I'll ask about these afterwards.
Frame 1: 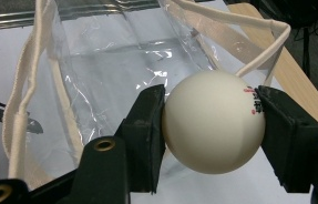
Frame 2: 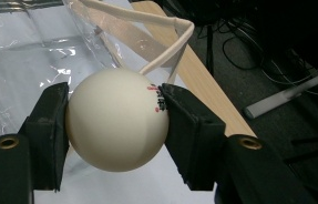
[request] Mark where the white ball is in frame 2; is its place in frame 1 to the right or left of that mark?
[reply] right
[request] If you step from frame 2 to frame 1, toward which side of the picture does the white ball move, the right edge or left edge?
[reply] right edge
